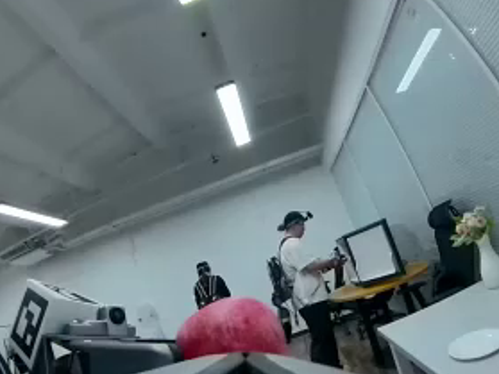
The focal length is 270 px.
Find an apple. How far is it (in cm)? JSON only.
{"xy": [231, 331], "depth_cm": 15.0}
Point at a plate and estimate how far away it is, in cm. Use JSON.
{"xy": [474, 342], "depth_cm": 55.2}
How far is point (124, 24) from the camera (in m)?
2.215
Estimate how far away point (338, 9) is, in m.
2.012
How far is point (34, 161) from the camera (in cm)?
341.1
